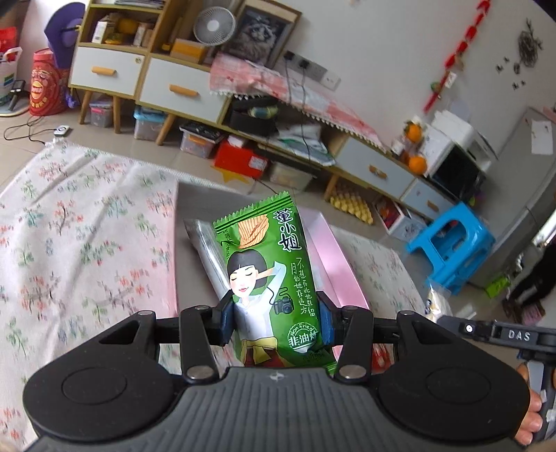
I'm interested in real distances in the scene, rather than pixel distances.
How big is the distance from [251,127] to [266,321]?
0.79 meters

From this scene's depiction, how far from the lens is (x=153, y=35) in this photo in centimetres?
53.7

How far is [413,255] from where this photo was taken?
3.632 ft

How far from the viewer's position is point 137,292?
19.1 cm

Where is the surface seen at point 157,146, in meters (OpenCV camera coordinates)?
(-0.424, -0.327, 0.832)

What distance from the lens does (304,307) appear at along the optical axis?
11.6 cm

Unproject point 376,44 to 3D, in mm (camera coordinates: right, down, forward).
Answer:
(402, -769, 766)

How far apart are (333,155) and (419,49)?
66.0 cm

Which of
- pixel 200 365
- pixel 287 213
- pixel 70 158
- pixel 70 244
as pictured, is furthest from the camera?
pixel 70 158

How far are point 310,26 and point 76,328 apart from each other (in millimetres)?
1065

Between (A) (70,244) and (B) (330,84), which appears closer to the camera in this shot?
(A) (70,244)

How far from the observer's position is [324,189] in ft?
3.64

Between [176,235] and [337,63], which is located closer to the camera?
[176,235]

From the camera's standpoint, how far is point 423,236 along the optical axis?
1.07 m

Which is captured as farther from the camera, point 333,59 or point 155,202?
point 333,59

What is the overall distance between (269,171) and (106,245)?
2.638 feet

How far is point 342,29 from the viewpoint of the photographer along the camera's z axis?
2.382 feet

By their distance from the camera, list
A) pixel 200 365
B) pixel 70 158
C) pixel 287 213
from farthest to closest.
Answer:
pixel 70 158
pixel 287 213
pixel 200 365

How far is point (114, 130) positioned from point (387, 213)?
4.082ft

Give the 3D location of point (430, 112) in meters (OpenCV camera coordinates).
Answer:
(0.722, -0.581, 0.947)

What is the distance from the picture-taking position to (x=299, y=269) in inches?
4.74

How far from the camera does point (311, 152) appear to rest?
865 mm

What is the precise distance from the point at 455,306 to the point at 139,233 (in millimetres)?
1306
